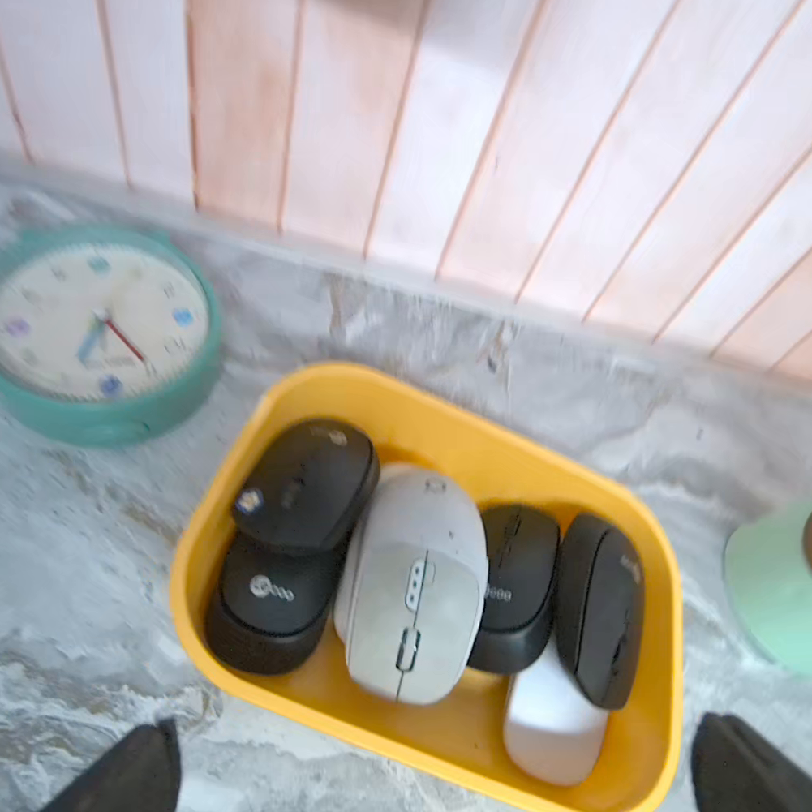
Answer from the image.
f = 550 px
1. Please check if the fingers are aligned to the storage box located at x=431, y=423 within 2.4 cm. Reply YES or NO.
NO
2. Is the mouse located at x=410, y=590 within a radius of 30 cm around the gripper fingertips? Reply YES or NO.
YES
